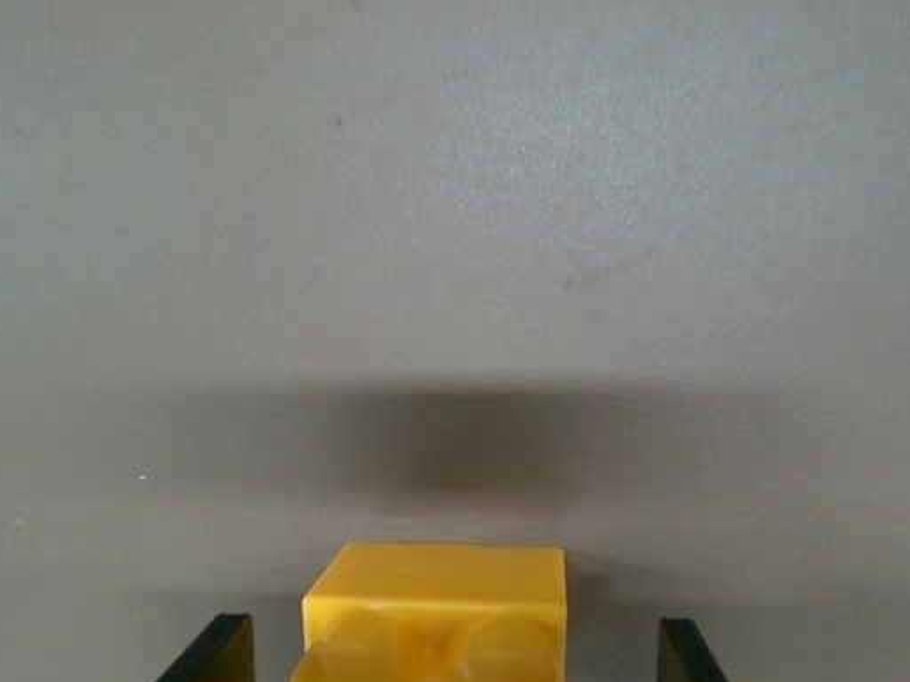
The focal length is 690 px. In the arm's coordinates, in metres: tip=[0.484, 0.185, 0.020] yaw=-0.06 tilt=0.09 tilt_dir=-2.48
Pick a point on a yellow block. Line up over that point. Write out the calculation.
Yellow block: pixel (444, 598)
Spot straight below the gripper: (459, 632)
Offset right in the picture ≈ -0.003 m
Offset up in the picture ≈ 0.009 m
Picture right, in the arm's axes = (cos(yaw), sin(yaw)) = (cos(-0.06), sin(-0.06)) = (0.998, -0.060)
Picture up, in the arm's axes = (-sin(yaw), cos(yaw)) = (0.060, 0.998)
Move = offset right × picture right + offset up × picture up = -0.003 × (0.998, -0.060) + 0.009 × (0.060, 0.998) = (-0.002, 0.009) m
New position = tip + move = (0.484, 0.185) + (-0.002, 0.009) = (0.482, 0.194) m
Distance to move = √((-0.002)² + 0.009²) = 0.009 m
Already lined up (within 0.02 m)? 0.009 < 0.02, so yes
